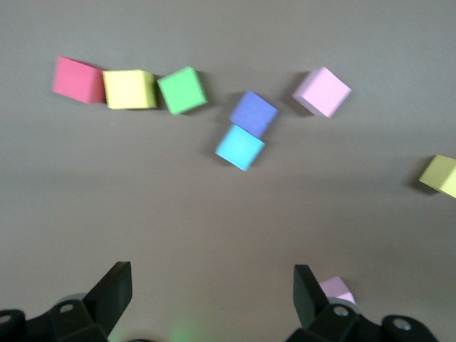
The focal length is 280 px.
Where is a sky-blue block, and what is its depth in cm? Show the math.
Pixel: (239, 147)
Edge pixels: (223, 137), (254, 157)
Apparent span = √((254 − 223)² + (157 − 137)²) = 37 px
Real span ≈ 6.5 cm
Depth = focal length × real span / apparent span = 280 × 6.5 / 37 = 49.2 cm
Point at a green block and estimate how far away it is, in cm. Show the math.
Pixel: (181, 88)
Edge pixels: (175, 73), (189, 109)
Apparent span = √((189 − 175)² + (109 − 73)²) = 39 px
Real span ≈ 6.3 cm
Depth = focal length × real span / apparent span = 280 × 6.3 / 39 = 45.2 cm
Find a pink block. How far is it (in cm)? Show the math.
Pixel: (78, 80)
Edge pixels: (75, 99), (85, 63)
Apparent span = √((85 − 75)² + (99 − 63)²) = 37 px
Real span ≈ 6.0 cm
Depth = focal length × real span / apparent span = 280 × 6.0 / 37 = 45.4 cm
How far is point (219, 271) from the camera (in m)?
0.62
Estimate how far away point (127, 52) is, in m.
0.49
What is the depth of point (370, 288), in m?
0.64
